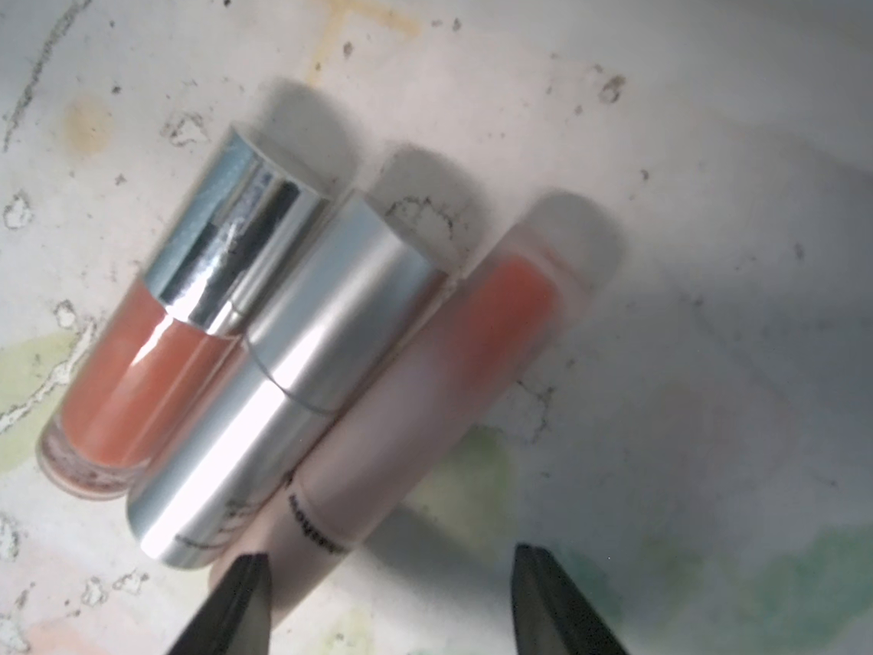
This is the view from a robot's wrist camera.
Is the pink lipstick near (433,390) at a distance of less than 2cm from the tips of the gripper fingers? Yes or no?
no
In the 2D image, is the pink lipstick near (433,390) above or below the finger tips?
above
